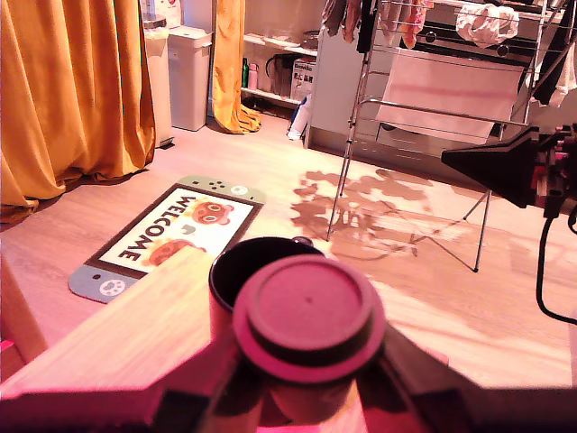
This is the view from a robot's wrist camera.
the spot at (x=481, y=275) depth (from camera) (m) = 1.7
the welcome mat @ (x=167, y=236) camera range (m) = 1.6
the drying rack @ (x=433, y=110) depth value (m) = 1.6
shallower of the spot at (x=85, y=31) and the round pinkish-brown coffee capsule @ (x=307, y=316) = round pinkish-brown coffee capsule @ (x=307, y=316)
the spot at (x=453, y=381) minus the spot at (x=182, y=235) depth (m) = -1.6
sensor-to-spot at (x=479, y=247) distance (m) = 1.7
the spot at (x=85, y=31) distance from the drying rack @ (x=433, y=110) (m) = 1.4
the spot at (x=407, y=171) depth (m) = 2.4
